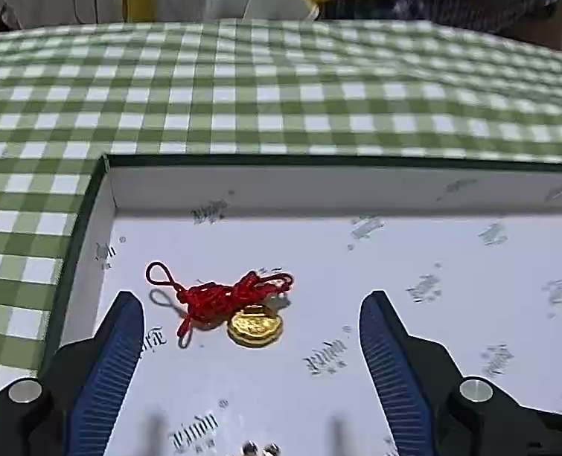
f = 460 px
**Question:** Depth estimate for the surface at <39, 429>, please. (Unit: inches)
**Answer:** Somewhere near 2.7 in.

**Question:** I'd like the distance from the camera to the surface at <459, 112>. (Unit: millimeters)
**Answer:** 294 mm.

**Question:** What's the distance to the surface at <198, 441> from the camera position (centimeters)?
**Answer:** I'd say 15.0 cm.

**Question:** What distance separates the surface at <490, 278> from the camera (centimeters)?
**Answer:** 21.0 cm.

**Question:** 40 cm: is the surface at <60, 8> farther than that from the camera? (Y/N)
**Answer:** Y

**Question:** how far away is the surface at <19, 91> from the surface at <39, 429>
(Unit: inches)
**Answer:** Close to 11.1 in.

